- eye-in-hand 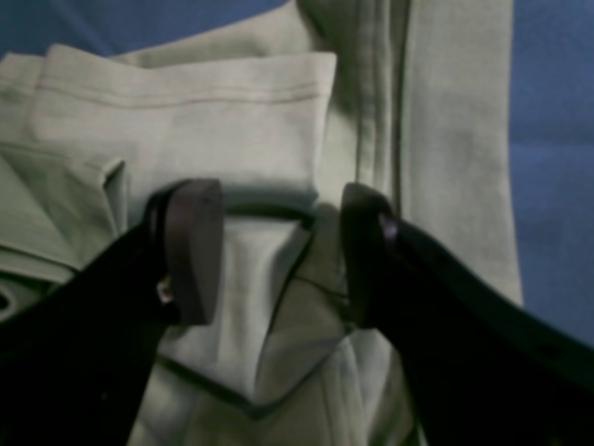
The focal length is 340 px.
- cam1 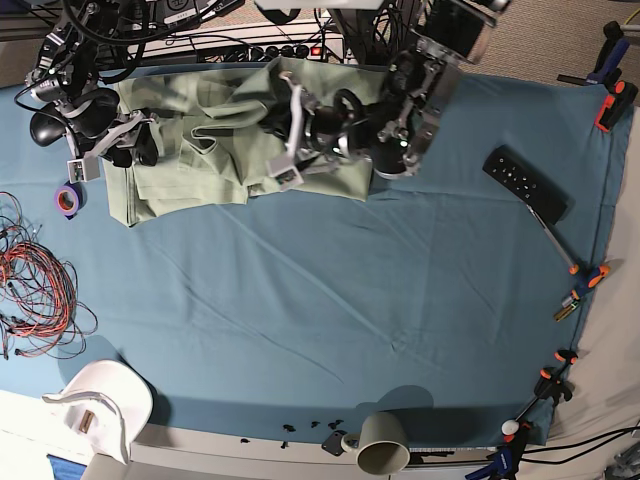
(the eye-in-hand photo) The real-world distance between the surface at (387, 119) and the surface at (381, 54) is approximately 26 millimeters.
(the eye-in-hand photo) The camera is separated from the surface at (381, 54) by 133 millimeters.
